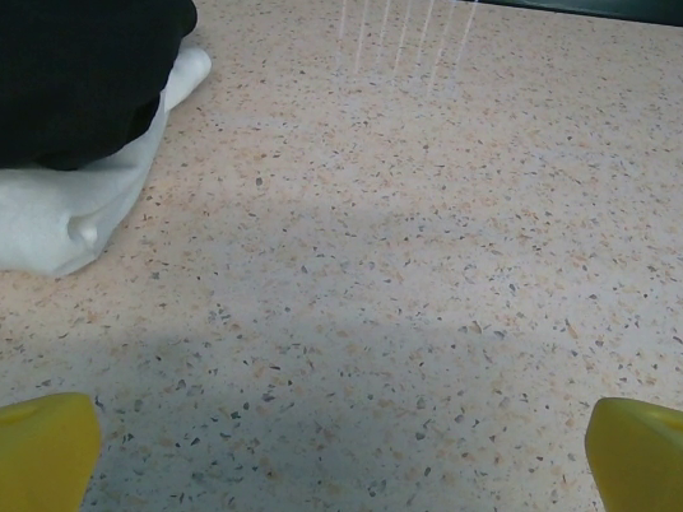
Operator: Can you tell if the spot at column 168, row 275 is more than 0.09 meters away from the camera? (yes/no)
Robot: Yes
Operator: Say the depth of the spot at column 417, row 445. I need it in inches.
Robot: 6.6 inches
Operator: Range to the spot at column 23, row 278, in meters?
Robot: 0.190 meters
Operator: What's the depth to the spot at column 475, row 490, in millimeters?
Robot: 159 millimeters
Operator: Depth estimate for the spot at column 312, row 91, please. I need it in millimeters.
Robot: 295 millimeters
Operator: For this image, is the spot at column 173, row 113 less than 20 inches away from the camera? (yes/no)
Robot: Yes
